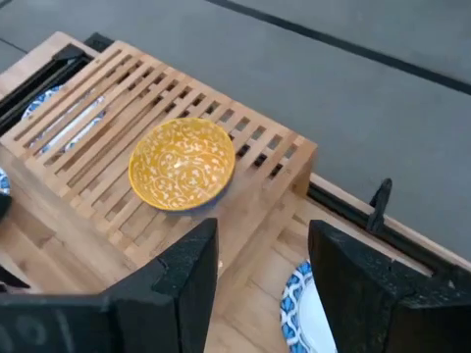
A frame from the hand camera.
The TCP must translate sideways to align with the patterned dish located at x=183, y=161, by 0.075 meters left.
Along where the gripper points, the separation between its tips and the patterned dish located at x=183, y=161 is 0.276 meters.
